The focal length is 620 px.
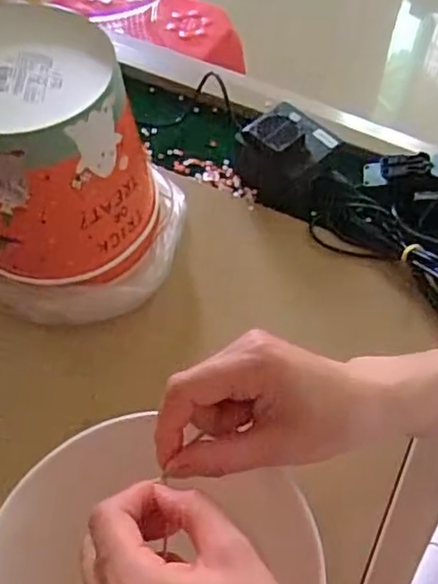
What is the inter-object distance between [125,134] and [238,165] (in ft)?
0.57

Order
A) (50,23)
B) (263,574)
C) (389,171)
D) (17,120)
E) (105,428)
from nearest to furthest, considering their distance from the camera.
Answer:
(263,574), (105,428), (17,120), (50,23), (389,171)

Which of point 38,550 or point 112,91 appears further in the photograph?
point 112,91

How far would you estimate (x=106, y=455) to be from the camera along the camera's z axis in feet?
1.09

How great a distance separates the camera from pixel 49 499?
31.9cm

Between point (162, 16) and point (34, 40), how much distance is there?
0.62 meters

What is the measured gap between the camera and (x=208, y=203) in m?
0.59

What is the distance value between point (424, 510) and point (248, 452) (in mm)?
241

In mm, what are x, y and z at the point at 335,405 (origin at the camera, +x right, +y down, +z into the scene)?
(58, 57, 302)

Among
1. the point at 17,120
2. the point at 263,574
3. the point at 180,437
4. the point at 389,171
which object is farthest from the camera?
the point at 389,171

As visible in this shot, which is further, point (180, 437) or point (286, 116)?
point (286, 116)

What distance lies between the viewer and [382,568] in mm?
434

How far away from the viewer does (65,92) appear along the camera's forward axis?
1.404 ft

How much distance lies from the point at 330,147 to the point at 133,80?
234 mm

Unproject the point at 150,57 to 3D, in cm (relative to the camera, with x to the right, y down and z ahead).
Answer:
(-7.4, -25.5, 70.5)

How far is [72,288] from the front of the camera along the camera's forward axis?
0.50 metres

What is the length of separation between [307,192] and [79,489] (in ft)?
1.18

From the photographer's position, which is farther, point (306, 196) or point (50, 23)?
point (306, 196)

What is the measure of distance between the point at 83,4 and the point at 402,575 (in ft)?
3.22

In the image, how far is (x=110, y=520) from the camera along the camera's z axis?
254 millimetres

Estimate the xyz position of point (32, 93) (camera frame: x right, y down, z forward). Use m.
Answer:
(-0.123, -0.131, 0.429)

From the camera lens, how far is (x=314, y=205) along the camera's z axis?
585 mm

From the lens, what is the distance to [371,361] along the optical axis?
35.0 centimetres
